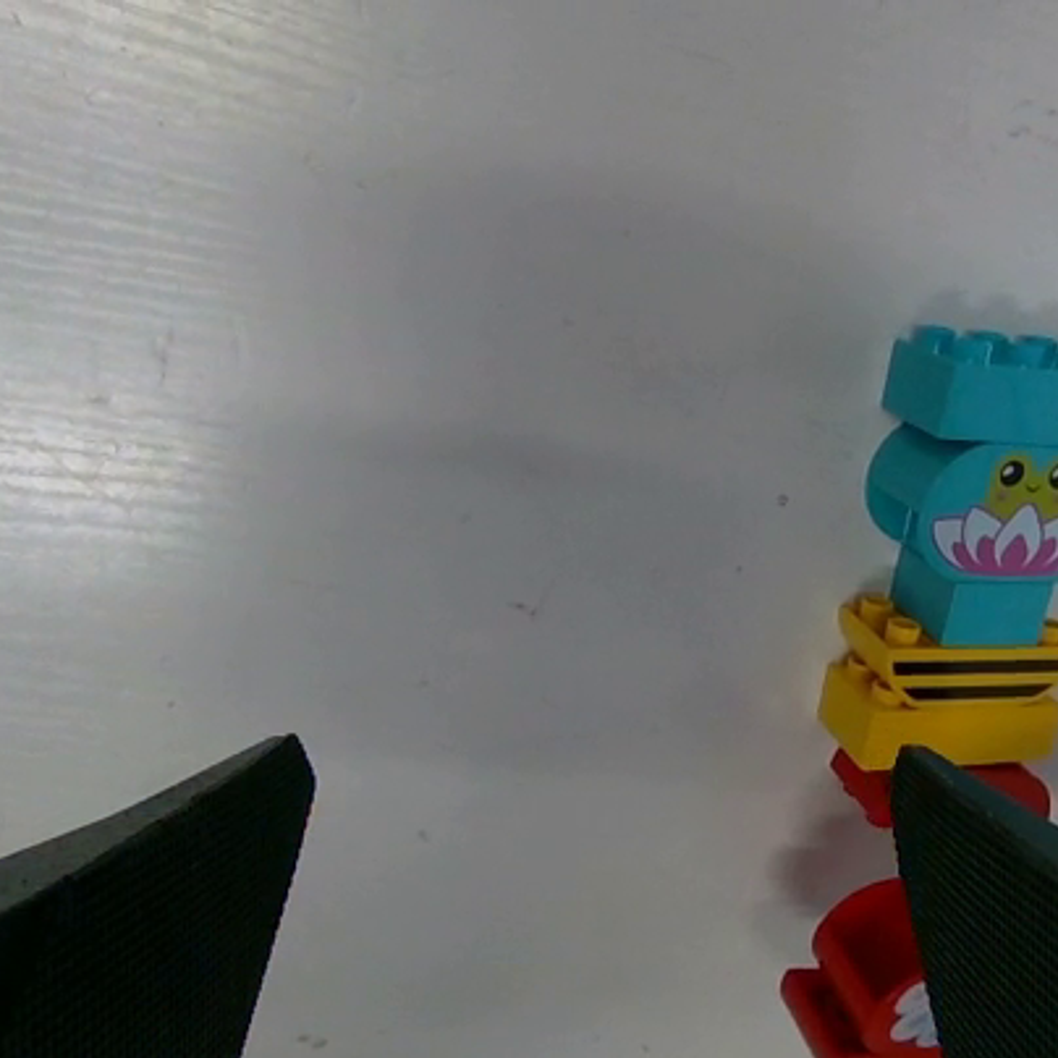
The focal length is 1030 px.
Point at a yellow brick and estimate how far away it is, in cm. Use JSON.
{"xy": [862, 713], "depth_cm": 28.9}
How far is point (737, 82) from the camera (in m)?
0.23
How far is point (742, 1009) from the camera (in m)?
0.36
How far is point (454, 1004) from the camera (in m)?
0.33
